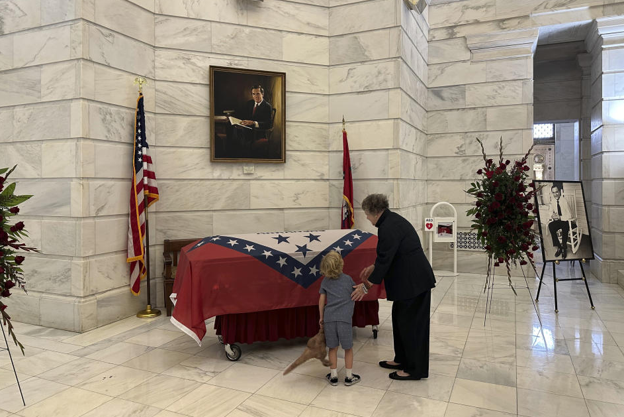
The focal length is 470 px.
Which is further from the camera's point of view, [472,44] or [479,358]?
[472,44]

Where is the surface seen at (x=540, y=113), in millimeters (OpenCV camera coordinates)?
(5532, -2309, 11323)

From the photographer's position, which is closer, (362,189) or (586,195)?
(362,189)

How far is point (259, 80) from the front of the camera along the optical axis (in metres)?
6.88

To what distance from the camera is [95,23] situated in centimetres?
535

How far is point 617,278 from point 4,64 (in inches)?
381

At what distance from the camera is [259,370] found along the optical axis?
163 inches

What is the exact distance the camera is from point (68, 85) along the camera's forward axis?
529 cm

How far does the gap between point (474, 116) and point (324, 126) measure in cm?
318

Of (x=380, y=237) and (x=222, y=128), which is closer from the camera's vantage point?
(x=380, y=237)

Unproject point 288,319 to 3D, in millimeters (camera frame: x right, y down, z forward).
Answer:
(-230, 1101, 4621)

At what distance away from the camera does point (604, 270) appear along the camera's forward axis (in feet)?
26.2

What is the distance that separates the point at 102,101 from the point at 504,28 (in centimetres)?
697

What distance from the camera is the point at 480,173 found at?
572cm

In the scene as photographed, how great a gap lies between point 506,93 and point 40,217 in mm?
7811

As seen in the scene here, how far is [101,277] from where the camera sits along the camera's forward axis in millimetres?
5483

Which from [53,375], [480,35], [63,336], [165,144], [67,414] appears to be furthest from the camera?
[480,35]

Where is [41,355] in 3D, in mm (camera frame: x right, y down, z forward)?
(-2637, 1431, 4542)

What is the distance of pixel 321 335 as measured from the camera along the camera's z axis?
379 centimetres

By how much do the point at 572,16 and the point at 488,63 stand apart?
1.52 m

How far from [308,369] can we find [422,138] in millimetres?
5723

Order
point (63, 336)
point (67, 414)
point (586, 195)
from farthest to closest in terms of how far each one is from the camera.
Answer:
1. point (586, 195)
2. point (63, 336)
3. point (67, 414)

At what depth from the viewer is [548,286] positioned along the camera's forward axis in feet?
24.8
